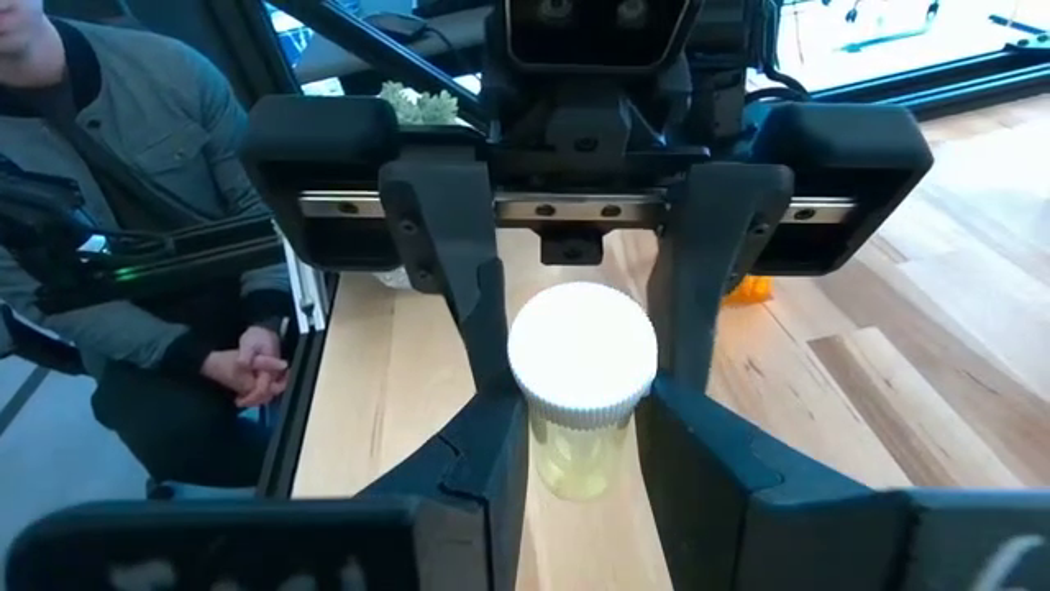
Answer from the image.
To fit around the white cap located at (583, 348), the fingers should spread 2.5 cm.
The distance from the white cap located at (583, 348) to the person located at (115, 214) is 96.0 cm.
